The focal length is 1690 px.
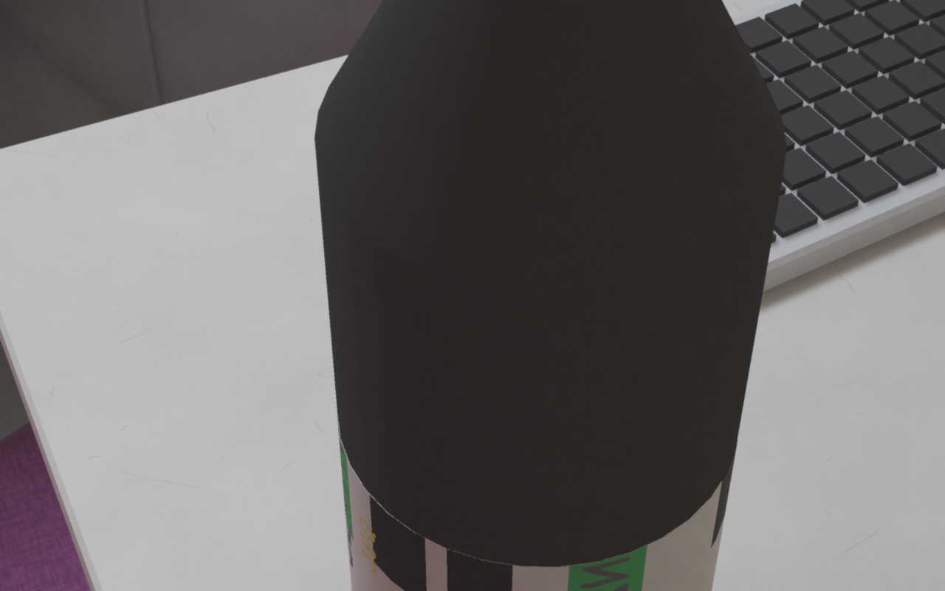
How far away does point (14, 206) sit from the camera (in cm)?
64.9

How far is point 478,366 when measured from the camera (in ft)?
0.991

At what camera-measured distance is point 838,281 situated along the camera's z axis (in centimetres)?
62.1

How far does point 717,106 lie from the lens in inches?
11.41

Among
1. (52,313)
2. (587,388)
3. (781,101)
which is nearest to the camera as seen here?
(587,388)

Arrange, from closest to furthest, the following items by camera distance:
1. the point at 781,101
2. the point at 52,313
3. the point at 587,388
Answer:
the point at 587,388 < the point at 52,313 < the point at 781,101

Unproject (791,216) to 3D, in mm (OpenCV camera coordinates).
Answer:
(117, -29, 620)

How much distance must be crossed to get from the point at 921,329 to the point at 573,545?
30.4 centimetres

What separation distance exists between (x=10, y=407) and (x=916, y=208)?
3.911ft

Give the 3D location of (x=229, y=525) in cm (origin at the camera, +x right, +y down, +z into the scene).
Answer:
(-7.7, 7.3, 54.1)

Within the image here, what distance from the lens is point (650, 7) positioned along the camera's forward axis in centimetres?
27.7

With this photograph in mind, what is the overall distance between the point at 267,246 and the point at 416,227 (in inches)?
13.78

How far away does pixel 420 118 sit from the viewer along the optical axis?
28.6 cm

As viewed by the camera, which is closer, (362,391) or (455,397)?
(455,397)

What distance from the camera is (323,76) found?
2.317ft

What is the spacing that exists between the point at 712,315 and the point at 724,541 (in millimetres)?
246

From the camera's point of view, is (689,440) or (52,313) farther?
(52,313)

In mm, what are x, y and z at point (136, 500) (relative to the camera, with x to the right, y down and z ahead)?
(-109, 66, 548)

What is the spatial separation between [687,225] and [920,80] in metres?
0.421

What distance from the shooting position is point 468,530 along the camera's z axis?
1.106 feet

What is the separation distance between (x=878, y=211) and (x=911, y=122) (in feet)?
0.173

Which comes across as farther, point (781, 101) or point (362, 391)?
point (781, 101)

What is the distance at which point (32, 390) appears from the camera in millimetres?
582
